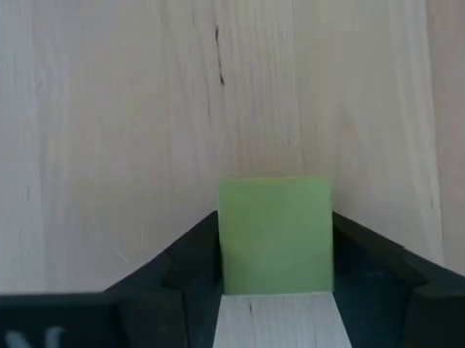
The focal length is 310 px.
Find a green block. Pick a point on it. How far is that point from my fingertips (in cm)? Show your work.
Where the fingertips would meet: at (281, 226), depth ≈ 10.9 cm
Green block: at (274, 209), depth ≈ 7.9 cm
Ahead = object depth - fingertip depth = 7.9 - 10.9 = -3.0 cm
Right of the fingertips ≈ -0.5 cm
Down from the fingertips ≈ -1.0 cm
Distance = √(ahead² + right² + down²) = √((-3.0)² + (-0.5)² + (-1.0)²) = 3.2 cm
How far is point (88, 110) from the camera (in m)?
0.108
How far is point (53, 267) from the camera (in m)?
0.108
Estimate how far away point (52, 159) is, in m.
0.108
